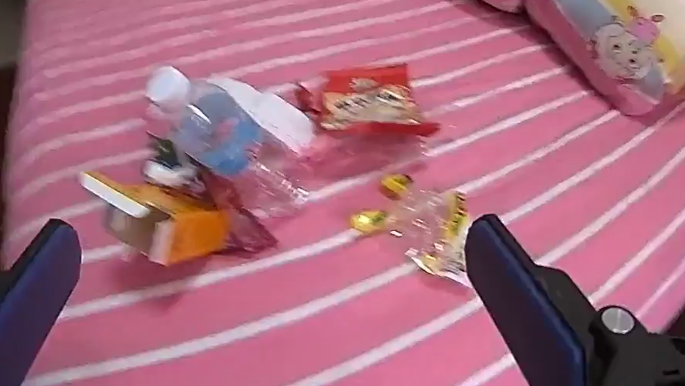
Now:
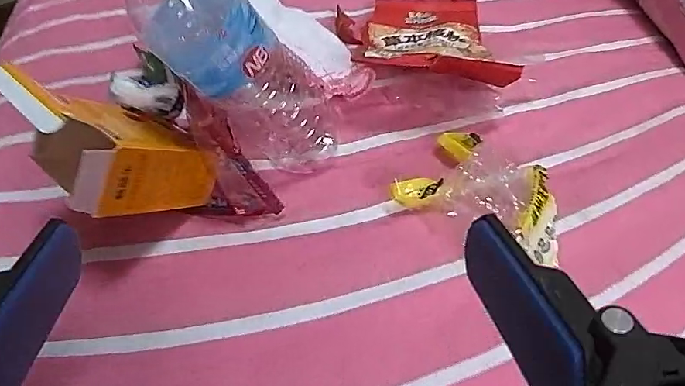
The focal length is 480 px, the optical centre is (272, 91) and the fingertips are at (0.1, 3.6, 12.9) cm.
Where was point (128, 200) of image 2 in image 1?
[182, 251]
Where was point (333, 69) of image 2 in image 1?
[300, 139]
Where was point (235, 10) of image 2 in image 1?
[239, 120]
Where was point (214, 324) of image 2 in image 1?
[242, 326]
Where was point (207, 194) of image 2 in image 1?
[224, 240]
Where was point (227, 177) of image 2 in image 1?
[239, 226]
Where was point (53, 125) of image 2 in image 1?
[139, 212]
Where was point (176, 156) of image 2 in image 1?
[208, 218]
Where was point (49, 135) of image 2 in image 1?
[138, 218]
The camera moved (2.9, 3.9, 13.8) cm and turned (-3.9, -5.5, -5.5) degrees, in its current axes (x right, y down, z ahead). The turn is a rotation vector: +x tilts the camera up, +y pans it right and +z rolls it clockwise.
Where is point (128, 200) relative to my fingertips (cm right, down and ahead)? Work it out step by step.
Match in image 1: (182, 251)
Lens distortion: small
Without the rotation = (182, 251) rotated by (3.9, 5.5, 5.5) degrees = (217, 207)
Disparity in x = 217 - 128 = 89 px
Pixels from centre = 217 - 272 = -55 px
Depth = (focal length · move right - pixels from centre · move ahead) / disparity = (480 · 2.9 - (-55) · 13.8) / 89 = (1392 - (-759)) / 89 = 2151 / 89 = 24.2 cm
Right of the camera ≈ -7.6 cm
Down from the camera ≈ 5.8 cm
Offset = (right, down, depth) - fingertips = (-7.6, 5.8, 24.2) - (0.1, 3.6, 12.9) = (-7.7, 2.2, 11.3) cm
If I closed now, would that point be between the fingertips? no
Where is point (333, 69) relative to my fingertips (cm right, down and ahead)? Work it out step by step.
Match in image 1: (300, 139)
Lens distortion: small
Without the rotation = (300, 139) rotated by (3.9, 5.5, 5.5) degrees = (343, 111)
Disparity in y = 111 - 69 = 42 px
Pixels from centre = 111 - 91 = 20 px
Depth = (focal length · move down - pixels from centre · move ahead) / disparity = (480 · 3.9 - 20 · 13.8) / 42 = (1872 - 276) / 42 = 1596 / 42 = 38.0 cm
Right of the camera = (x - centre x) · depth / focal length = (333 - 272) · 38.0 / 480 = 4.8 cm
Down from the camera = (y - centre y) · depth / focal length = (69 - 91) · 38.0 / 480 = -1.7 cm
Offset = (right, down, depth) - fingertips = (4.8, -1.7, 38.0) - (0.1, 3.6, 12.9) = (4.7, -5.3, 25.1) cm
If I closed now, would that point be between the fingertips? no
